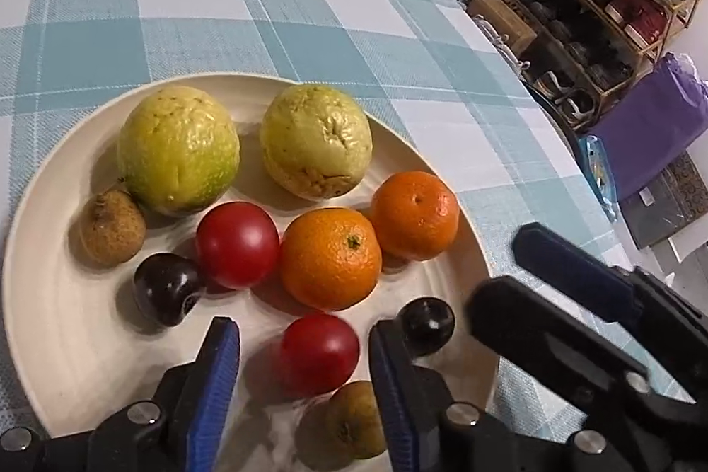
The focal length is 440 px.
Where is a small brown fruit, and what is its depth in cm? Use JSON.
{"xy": [112, 226], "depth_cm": 13.8}
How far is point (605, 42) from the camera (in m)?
1.249
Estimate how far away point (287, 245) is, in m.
0.159
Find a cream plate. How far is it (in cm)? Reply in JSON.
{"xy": [85, 357], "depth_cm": 13.1}
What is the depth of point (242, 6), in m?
0.277
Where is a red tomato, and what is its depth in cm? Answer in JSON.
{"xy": [238, 238], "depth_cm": 15.0}
